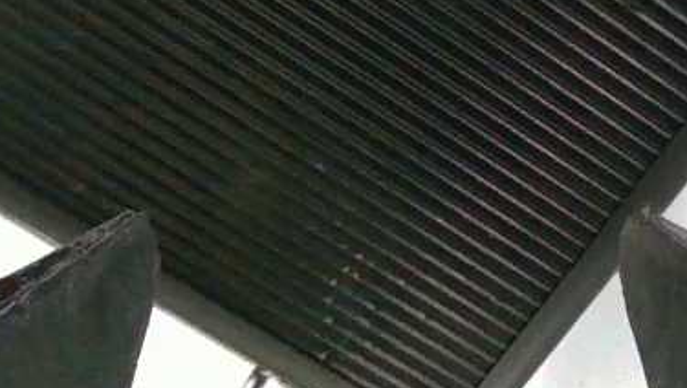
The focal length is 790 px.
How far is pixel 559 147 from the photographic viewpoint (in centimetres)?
19.6

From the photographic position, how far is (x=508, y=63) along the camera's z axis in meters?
0.190

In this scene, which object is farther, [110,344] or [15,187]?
[15,187]

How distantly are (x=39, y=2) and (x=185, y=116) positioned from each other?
1.79 inches

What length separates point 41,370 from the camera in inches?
4.18

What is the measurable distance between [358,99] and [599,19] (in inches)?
2.44

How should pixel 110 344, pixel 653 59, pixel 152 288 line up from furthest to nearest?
pixel 653 59
pixel 152 288
pixel 110 344

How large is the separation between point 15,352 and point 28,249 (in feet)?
0.674

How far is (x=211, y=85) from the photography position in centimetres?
20.0

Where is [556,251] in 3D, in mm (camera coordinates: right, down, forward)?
(55, 15, 204)

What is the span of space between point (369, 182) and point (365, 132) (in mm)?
13

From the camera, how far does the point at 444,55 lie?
0.191 meters

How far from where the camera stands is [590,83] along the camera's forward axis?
189 millimetres

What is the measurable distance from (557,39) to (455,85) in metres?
0.027

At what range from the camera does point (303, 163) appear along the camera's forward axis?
203 millimetres

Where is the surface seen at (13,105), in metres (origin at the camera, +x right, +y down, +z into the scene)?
(-0.084, -0.023, 0.206)

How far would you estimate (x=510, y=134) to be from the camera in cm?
19.5

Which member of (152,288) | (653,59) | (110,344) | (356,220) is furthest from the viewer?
(356,220)

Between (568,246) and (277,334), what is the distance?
0.082 m

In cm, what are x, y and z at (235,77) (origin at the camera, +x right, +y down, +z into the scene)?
(-2.7, -2.9, 19.8)

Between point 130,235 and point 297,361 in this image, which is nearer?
point 130,235

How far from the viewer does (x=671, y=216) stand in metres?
0.264
